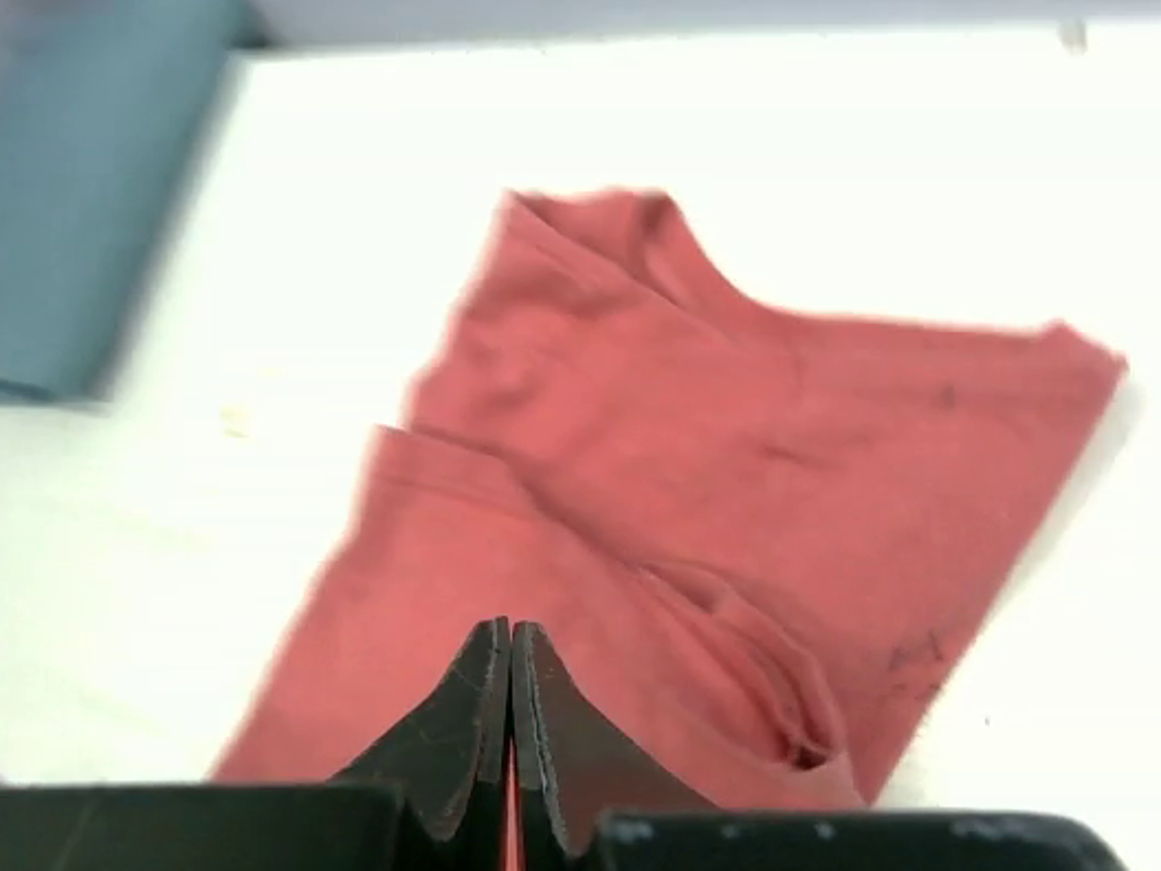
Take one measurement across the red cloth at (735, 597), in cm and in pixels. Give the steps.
True size ~ 26.5 cm
Edges: (393, 430), (932, 693)
Apparent size = sqrt((932 - 393)**2 + (693 - 430)**2) = 600 px
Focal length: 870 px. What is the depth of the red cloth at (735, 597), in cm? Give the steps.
Depth = focal length * true size / apparent size = 870 * 26.5 / 600 = 38.4 cm
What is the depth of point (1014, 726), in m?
0.30
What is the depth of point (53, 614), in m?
0.50
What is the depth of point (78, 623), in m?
0.49
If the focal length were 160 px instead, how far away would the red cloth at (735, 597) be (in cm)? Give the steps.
Depth = focal length * true size / apparent size = 160 * 26.5 / 600 = 7.1 cm
